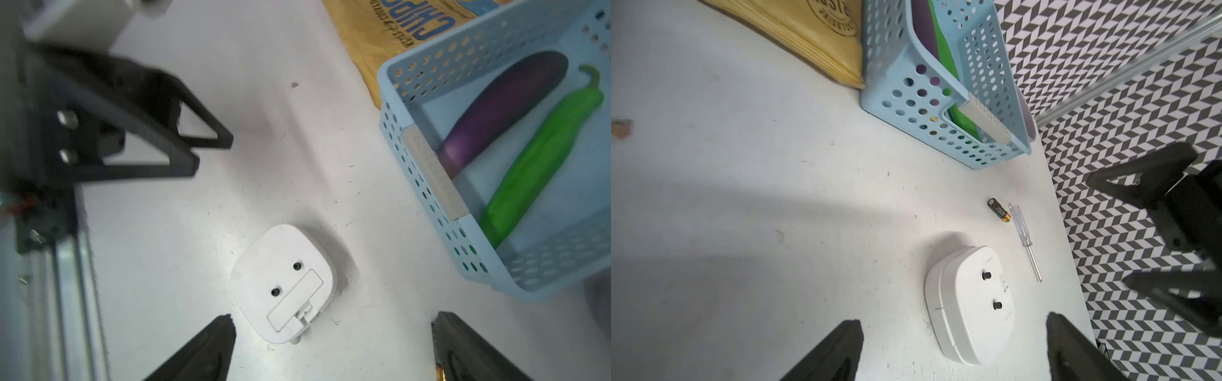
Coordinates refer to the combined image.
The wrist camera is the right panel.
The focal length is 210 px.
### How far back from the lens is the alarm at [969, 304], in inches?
around 7.4 inches

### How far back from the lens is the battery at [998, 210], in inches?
around 13.8 inches

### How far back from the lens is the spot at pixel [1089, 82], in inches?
around 26.7 inches

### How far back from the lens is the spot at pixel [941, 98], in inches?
around 7.4 inches

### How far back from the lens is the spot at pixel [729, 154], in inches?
around 5.0 inches

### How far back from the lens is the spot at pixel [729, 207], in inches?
around 4.7 inches

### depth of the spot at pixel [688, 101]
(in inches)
around 4.8 inches

